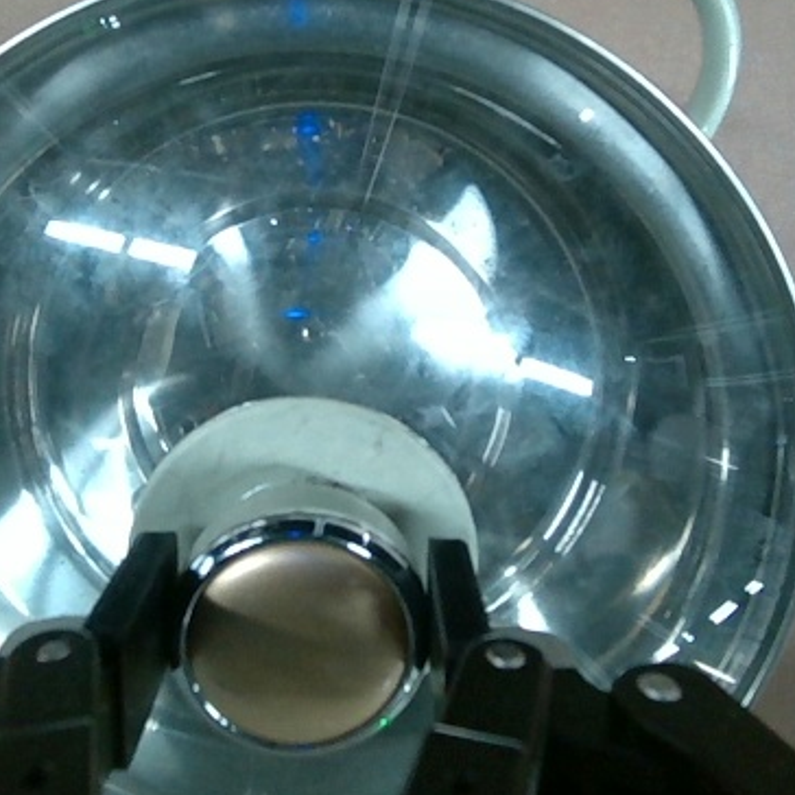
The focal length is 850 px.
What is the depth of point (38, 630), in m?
0.122
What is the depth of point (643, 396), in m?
0.230
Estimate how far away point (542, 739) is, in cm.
9.7
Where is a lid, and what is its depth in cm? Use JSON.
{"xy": [363, 184], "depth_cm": 25.3}
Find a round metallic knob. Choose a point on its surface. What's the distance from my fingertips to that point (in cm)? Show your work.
Where the fingertips would meet: pixel (300, 611), depth: about 16.4 cm
Round metallic knob: pixel (300, 636), depth: about 14.0 cm
Forward = object depth - fingertip depth = 14.0 - 16.4 = -2.4 cm
Right of the fingertips: about 0.1 cm
Down from the fingertips: about -0.5 cm
Distance = sqrt(forward^2 + right^2 + down^2) = sqrt((-2.4)^2 + 0.1^2 + (-0.5)^2) = 2.5 cm
